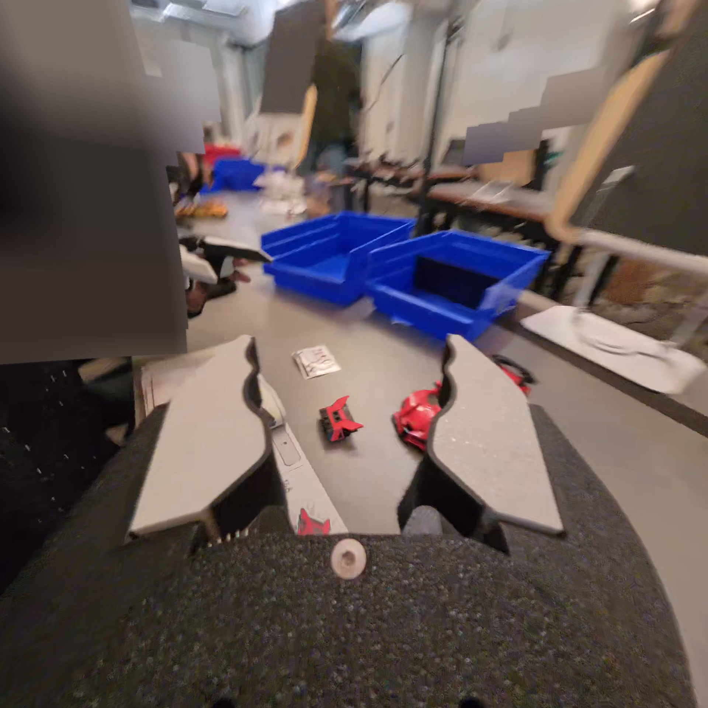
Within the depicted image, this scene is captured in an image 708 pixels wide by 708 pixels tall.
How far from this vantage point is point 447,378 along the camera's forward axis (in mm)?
100

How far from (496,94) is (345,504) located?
584.3cm

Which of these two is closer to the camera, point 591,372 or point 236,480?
point 236,480

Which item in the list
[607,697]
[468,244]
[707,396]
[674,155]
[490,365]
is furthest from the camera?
[468,244]

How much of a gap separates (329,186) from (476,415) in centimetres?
86.6

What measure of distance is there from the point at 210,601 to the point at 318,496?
247 millimetres

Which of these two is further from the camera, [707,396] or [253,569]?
[707,396]

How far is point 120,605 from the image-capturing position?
4.7 cm

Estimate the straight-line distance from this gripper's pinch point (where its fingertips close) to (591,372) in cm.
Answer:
46.7

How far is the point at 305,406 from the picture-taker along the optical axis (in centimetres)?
36.3

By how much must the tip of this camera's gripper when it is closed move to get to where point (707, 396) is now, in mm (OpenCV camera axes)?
(492, 68, 268)

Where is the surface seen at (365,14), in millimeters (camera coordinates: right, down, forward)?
(170, -5128, 4492)

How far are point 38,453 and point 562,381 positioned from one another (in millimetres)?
575

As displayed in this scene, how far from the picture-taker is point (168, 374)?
1.285 feet

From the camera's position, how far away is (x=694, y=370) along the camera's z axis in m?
0.454

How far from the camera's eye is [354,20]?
4.611 metres

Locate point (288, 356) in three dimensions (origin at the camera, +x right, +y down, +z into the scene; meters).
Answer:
(-0.098, 0.003, 0.442)

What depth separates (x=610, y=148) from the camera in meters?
0.436

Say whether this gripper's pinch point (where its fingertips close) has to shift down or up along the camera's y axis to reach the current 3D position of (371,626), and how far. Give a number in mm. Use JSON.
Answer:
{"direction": "down", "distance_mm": 48}

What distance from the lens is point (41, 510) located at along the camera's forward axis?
222 mm

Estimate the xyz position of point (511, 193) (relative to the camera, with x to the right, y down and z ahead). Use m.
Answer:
(1.095, -1.118, 2.069)

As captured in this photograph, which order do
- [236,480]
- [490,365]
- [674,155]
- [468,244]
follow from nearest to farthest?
[236,480] < [490,365] < [674,155] < [468,244]

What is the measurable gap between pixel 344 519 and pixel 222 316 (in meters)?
0.403

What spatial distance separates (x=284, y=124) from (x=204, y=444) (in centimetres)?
126.7

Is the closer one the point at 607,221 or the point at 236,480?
the point at 236,480

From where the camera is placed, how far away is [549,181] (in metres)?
4.041

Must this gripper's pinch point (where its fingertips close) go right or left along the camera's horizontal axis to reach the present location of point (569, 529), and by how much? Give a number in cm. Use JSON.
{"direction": "right", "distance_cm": 4.4}
